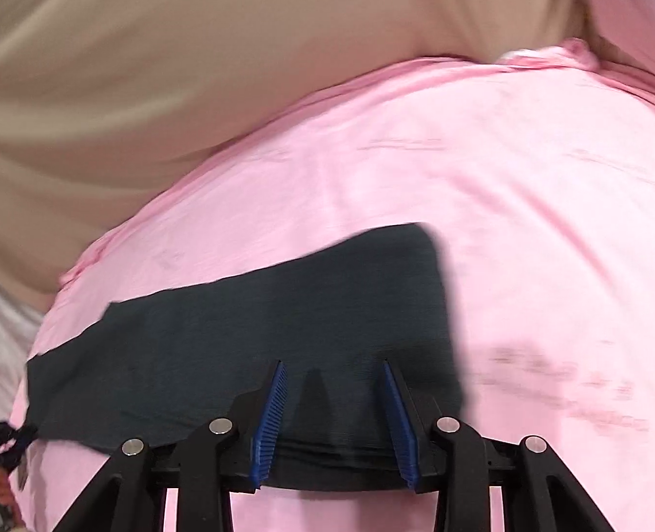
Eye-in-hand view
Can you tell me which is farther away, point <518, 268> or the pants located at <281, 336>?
It would be the pants located at <281, 336>.
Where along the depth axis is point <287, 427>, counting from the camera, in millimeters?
About 136 mm.
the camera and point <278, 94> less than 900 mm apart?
Yes.
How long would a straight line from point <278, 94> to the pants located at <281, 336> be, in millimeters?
roughly 403 mm
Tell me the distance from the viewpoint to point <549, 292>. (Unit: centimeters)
Close to 12.2 cm.
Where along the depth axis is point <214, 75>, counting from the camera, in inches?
Estimated at 14.3 in.
